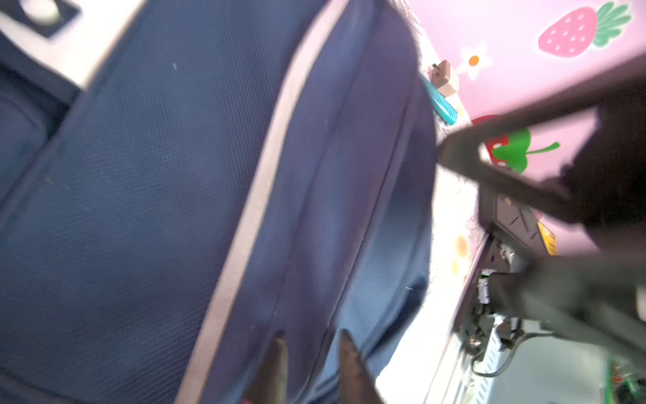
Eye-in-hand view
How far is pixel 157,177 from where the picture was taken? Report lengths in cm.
About 10.7 cm
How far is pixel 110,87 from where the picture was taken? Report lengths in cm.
About 10.8 cm
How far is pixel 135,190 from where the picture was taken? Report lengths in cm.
About 10.4 cm
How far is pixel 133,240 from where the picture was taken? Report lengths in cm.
About 10.2 cm
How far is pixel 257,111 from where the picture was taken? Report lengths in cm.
About 12.2 cm
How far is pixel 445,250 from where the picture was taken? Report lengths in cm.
About 35.3 cm
